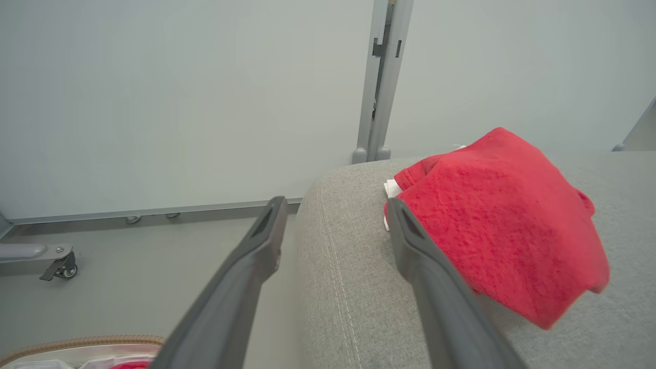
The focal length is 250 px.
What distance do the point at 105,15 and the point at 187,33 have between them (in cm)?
13.7

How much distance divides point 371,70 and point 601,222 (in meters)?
0.477

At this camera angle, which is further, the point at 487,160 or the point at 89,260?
the point at 89,260

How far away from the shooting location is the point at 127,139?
0.554m

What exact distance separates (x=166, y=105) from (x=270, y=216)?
0.573 metres

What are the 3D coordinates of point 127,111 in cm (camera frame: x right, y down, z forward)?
(-42.9, -15.5, 52.3)

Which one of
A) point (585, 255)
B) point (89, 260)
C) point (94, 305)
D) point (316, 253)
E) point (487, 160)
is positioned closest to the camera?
point (585, 255)

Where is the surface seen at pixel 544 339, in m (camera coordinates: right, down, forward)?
(0.160, 0.115, 0.177)

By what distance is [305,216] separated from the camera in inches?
14.44

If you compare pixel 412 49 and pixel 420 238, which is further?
pixel 412 49

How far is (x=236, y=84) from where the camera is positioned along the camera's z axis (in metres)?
0.534

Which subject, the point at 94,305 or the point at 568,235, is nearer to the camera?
the point at 568,235

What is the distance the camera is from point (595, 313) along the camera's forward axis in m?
0.190

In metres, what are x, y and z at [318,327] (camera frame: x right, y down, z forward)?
(-0.009, 0.138, 0.240)

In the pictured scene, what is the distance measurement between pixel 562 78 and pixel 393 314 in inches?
32.73

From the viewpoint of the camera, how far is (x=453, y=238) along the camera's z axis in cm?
17.8

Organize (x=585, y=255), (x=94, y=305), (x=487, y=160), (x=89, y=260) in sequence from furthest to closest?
(x=89, y=260), (x=94, y=305), (x=487, y=160), (x=585, y=255)

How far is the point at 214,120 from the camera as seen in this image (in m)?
0.569

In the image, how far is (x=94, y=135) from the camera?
0.535 meters

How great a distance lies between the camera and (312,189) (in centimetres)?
39.5

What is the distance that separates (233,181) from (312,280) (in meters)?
0.468

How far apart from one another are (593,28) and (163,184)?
1.157 m

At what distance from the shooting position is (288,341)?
0.494 m
